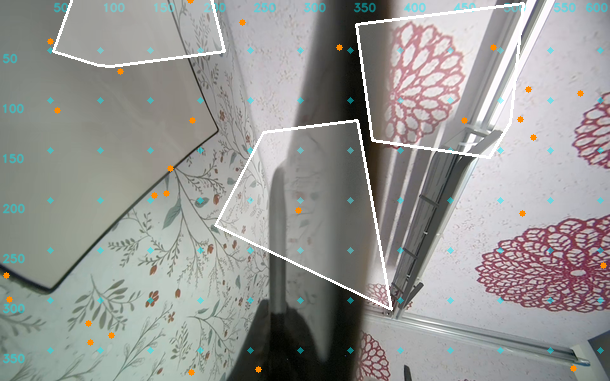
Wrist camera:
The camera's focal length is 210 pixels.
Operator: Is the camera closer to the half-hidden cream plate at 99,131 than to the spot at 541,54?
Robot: yep
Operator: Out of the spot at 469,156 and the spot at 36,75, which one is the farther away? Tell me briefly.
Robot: The more distant is the spot at 469,156.
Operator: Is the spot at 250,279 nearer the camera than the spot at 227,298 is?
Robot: nope
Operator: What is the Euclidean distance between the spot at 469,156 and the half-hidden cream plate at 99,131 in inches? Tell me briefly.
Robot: I'd say 17.0 inches.
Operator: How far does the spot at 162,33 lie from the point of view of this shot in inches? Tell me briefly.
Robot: About 7.9 inches from the camera.
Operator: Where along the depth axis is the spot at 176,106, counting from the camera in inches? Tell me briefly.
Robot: Roughly 8.5 inches from the viewpoint.
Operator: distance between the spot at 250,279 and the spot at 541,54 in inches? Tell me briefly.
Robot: Roughly 24.1 inches.
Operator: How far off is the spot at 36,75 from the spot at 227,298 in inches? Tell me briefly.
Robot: Straight line: 14.7 inches.
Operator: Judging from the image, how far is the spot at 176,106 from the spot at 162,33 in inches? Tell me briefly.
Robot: Straight line: 2.4 inches.
